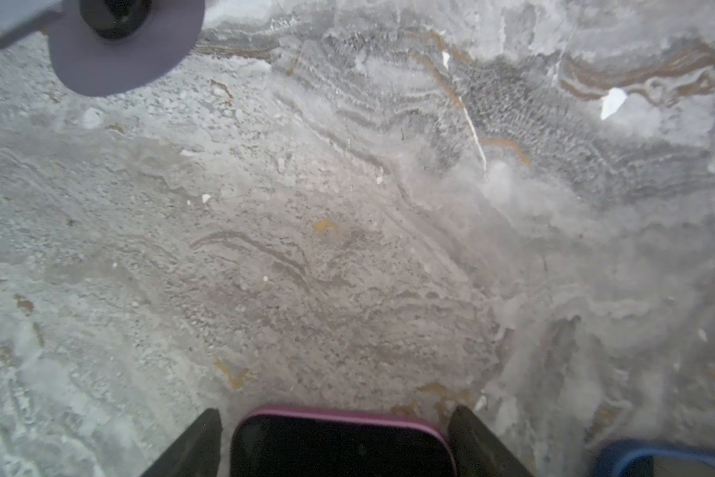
(1) From this vantage point, how far off is the phone at (x=320, y=466)? Report lengths in inches. Answer in JSON.
Solution: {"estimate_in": 3.7}
(2) Up or down from the gripper's aim in the wrist cam: how far to the phone at (x=320, y=466)? Report lengths in inches. Answer in JSON. Positive means up.
Solution: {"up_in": -0.4}
